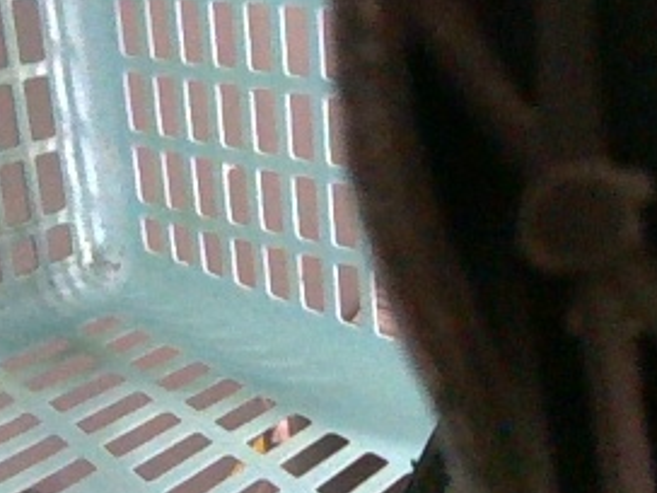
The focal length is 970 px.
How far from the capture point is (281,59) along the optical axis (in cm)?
30.3

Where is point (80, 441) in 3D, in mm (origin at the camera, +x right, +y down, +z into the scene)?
(-72, 57, 304)

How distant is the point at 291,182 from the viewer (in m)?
0.318

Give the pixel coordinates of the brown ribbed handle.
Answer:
(588, 170)

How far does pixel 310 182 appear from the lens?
318 mm

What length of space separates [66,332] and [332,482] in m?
0.128

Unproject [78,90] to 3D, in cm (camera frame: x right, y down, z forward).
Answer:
(-8.7, -5.5, 34.7)

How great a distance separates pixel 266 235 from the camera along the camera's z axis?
13.11 inches

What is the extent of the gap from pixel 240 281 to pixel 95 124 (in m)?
0.077

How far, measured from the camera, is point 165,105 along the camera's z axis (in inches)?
13.37

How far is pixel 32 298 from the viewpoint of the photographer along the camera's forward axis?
0.360 metres

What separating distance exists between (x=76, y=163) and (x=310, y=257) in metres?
0.095

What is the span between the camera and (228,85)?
0.321 metres

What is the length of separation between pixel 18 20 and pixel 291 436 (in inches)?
6.41

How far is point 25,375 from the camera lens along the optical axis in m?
0.338
